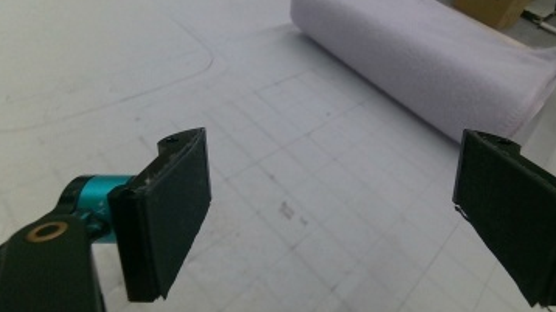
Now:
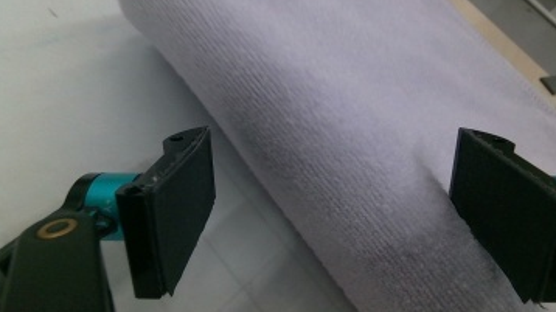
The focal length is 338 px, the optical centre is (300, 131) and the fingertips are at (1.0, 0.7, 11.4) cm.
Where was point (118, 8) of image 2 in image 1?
[290, 19]
